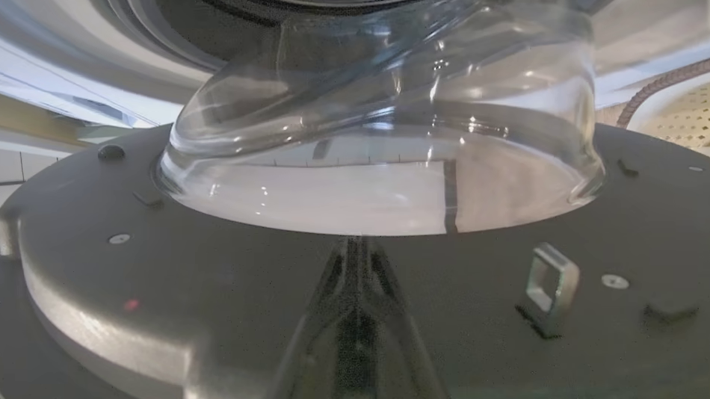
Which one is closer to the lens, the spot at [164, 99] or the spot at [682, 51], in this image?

spot at [682, 51]

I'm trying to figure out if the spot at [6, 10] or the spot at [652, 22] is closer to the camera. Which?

spot at [6, 10]

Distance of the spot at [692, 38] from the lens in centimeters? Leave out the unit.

25.6

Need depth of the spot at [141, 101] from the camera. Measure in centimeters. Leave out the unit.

35.4

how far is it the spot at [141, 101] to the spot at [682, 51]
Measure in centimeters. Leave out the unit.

47.3

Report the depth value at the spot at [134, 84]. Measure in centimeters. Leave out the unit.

32.2

